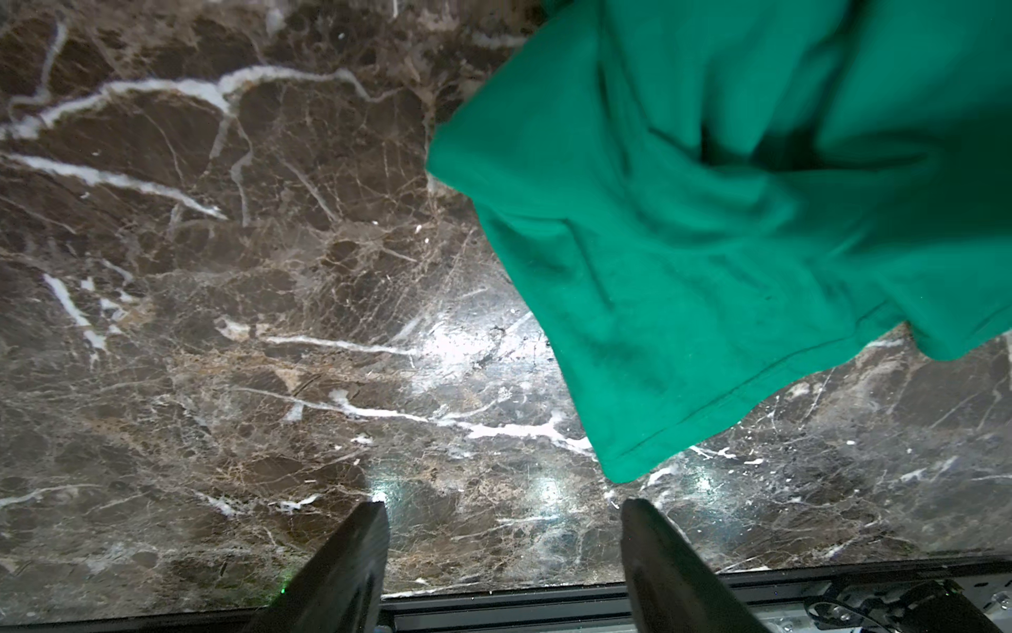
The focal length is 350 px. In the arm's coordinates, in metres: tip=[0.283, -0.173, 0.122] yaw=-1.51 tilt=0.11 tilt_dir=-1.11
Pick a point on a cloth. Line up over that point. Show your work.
Cloth: pixel (732, 174)
Going straight down, the gripper lands at: (481, 325)
Gap right in the picture ≈ 0.111 m
Gap up in the picture ≈ 0.074 m
Picture right, in the arm's axes = (cos(yaw), sin(yaw)) = (cos(-1.51), sin(-1.51)) = (0.061, -0.998)
Picture up, in the arm's axes = (-sin(yaw), cos(yaw)) = (0.998, 0.061)
Move = gap right × picture right + gap up × picture up = 0.111 × (0.061, -0.998) + 0.074 × (0.998, 0.061) = (0.081, -0.106) m
Target = tip + move = (0.283, -0.173) + (0.081, -0.106) = (0.364, -0.279) m
Distance to move = √(0.081² + (-0.106)²) = 0.133 m
Lined up to begin with (within 0.02 m)? 0.133 ≥ 0.02, so no
